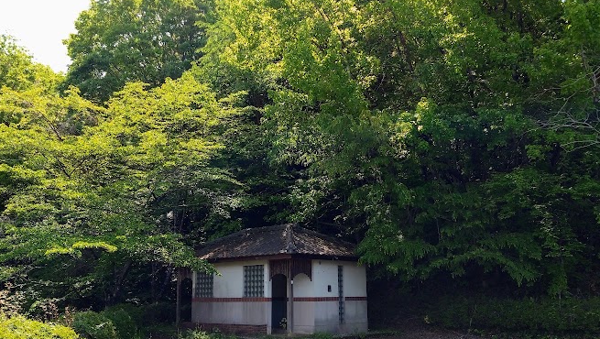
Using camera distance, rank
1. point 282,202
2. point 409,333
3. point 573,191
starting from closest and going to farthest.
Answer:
point 573,191 < point 409,333 < point 282,202

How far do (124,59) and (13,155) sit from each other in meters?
10.1

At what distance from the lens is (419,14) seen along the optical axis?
17805 millimetres

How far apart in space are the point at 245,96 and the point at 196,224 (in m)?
6.50

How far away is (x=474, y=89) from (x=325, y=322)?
949 cm

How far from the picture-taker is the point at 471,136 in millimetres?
17797

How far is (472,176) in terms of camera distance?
19766 mm

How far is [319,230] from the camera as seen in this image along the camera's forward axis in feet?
76.4

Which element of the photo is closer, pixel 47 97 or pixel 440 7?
pixel 440 7

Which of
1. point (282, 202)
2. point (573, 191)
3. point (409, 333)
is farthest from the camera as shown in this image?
point (282, 202)

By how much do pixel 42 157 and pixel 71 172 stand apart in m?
1.13

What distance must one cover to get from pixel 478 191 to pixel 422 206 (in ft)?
6.30

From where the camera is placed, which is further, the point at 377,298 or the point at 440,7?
the point at 377,298

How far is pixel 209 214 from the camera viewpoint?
22.8 metres

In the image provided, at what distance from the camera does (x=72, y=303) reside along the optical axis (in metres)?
20.8

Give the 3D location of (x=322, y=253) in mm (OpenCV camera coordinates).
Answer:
(790, 2899, 18413)

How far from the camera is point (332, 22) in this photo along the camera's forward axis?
20.4m

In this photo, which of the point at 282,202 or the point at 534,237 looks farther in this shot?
the point at 282,202

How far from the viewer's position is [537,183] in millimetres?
16462

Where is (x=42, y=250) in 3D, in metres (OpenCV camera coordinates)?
(-7.59, 2.39, 15.59)

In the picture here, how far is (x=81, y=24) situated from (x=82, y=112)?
13.9m

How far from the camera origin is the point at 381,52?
20500mm

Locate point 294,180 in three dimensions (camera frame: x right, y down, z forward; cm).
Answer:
(-25, 48, 2420)
